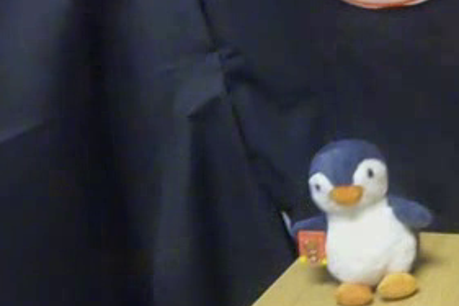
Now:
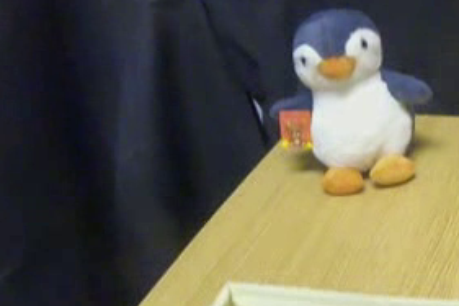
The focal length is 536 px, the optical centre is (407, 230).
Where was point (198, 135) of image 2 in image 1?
[230, 241]
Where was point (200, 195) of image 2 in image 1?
[227, 302]
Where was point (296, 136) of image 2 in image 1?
[313, 253]
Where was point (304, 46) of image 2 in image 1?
[318, 174]
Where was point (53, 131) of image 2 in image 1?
[96, 227]
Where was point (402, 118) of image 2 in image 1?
[406, 239]
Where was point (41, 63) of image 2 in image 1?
[87, 164]
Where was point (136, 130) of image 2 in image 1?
[173, 231]
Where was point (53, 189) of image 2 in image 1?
[94, 279]
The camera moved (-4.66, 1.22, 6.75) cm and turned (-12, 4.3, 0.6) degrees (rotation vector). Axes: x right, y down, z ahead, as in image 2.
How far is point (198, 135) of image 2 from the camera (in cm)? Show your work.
Match in image 1: (230, 241)
Lens distortion: too large to triangulate
Depth by eye ≈ 96.8 cm
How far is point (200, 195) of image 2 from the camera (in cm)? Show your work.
Match in image 1: (227, 302)
Lens distortion: too large to triangulate
Depth by eye ≈ 104.1 cm
